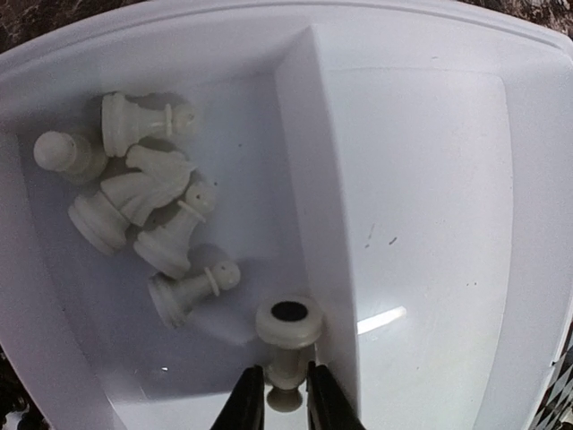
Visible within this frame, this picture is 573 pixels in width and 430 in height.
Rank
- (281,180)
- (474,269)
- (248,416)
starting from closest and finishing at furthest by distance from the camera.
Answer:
1. (248,416)
2. (281,180)
3. (474,269)

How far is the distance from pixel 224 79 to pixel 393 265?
7.8cm

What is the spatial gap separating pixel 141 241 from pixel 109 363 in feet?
0.163

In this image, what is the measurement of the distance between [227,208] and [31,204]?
0.059 metres

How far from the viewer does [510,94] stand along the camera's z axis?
9.5 cm

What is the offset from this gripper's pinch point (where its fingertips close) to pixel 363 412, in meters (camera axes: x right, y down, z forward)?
(0.034, 0.030, 0.018)

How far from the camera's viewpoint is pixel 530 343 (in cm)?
10.3

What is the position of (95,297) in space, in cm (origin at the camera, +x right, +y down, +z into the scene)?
(-5.5, 2.4, 7.8)

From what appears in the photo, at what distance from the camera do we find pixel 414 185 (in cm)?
9.5

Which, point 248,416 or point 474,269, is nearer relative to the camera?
point 248,416

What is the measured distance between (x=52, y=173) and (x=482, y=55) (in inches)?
5.21

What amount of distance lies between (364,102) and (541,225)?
0.300 feet

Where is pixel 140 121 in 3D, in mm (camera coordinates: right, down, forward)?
(-33, -22, 65)

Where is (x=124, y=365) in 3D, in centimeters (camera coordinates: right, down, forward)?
(-5.1, 4.8, 8.4)

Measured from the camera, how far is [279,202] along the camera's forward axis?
0.086 metres

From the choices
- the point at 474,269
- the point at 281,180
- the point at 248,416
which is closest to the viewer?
the point at 248,416

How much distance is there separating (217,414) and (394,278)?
0.080 meters

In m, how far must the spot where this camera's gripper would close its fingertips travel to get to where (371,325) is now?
0.035

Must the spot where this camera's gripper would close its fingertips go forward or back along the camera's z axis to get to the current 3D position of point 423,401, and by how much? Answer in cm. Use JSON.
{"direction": "forward", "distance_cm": 2.7}

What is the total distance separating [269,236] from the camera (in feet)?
0.285

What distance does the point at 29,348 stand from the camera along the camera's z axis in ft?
0.178

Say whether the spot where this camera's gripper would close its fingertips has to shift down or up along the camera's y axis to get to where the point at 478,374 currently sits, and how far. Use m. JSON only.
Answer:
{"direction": "down", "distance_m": 0.032}

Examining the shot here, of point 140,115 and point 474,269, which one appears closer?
point 140,115

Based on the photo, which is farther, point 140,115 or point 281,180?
point 281,180

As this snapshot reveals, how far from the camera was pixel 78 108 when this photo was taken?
6.4cm

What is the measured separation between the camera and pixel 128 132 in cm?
6.3

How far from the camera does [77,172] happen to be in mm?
64
